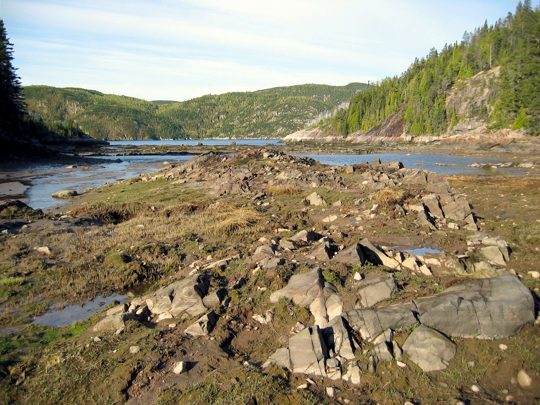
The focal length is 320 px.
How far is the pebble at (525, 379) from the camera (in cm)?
493.4
